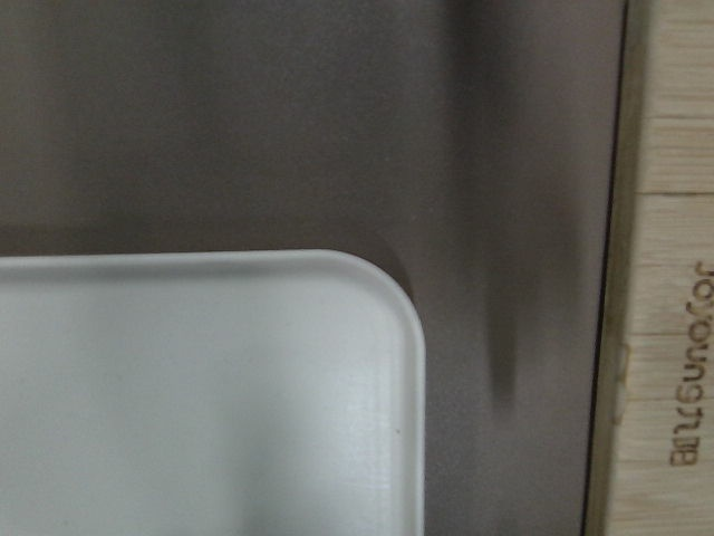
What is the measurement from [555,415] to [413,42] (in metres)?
0.138

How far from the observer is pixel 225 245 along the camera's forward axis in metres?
0.172

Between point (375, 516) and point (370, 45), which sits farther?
point (375, 516)

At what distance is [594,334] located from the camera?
0.183m

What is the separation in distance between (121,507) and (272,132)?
0.473 ft

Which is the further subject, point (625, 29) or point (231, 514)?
point (231, 514)

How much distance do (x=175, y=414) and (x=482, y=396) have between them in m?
0.109

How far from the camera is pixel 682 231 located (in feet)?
0.529

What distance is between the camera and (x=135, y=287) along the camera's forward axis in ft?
0.565

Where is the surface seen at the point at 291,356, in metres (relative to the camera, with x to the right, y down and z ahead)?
(-0.023, 0.031, 0.179)

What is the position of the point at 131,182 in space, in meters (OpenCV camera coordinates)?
(-0.073, -0.027, 0.166)

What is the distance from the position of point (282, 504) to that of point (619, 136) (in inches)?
6.81

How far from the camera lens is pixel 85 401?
17.8cm

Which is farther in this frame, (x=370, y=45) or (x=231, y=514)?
(x=231, y=514)

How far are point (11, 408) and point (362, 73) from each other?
0.539ft

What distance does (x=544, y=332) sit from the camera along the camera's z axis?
182mm

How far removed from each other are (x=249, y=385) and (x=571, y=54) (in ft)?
0.505

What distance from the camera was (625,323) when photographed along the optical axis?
0.167m

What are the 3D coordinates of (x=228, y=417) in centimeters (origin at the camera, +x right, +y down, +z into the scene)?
(-4.6, 5.3, 18.2)

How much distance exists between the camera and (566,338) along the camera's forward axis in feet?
0.600

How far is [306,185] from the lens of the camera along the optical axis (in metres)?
0.169
